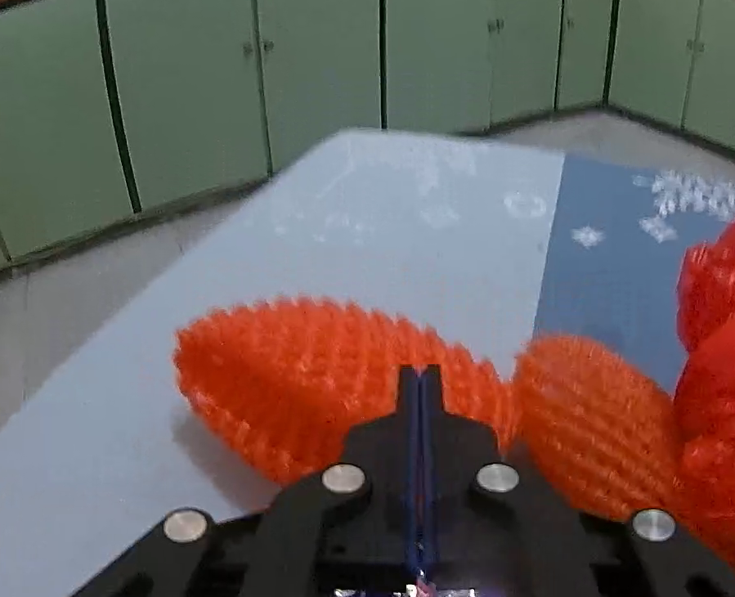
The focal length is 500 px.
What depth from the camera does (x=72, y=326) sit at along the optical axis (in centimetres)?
109.9

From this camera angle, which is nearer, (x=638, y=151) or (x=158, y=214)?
(x=158, y=214)

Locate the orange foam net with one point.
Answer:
(317, 378)

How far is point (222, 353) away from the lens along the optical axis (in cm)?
17.5

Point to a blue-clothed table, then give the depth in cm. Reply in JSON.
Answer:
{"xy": [333, 247], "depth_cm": 32.4}

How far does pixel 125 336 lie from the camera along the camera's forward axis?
26.4cm

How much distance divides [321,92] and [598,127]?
1.37 meters

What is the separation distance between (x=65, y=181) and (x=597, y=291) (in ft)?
4.61

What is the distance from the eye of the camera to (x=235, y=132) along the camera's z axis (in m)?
1.43

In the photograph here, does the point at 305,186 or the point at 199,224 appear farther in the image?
the point at 199,224

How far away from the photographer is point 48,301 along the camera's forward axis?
1.19m

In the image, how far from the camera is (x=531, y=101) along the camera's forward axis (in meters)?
1.98

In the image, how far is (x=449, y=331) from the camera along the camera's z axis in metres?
0.25

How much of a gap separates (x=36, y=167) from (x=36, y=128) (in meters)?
0.11

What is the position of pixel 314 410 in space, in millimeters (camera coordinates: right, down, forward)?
(-17, 34, 153)

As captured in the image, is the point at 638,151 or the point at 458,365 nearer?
the point at 458,365

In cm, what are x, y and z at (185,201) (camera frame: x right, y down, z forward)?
(-56.4, -28.7, 146.2)

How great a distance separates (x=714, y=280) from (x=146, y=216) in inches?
59.73

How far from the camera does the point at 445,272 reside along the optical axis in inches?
11.51
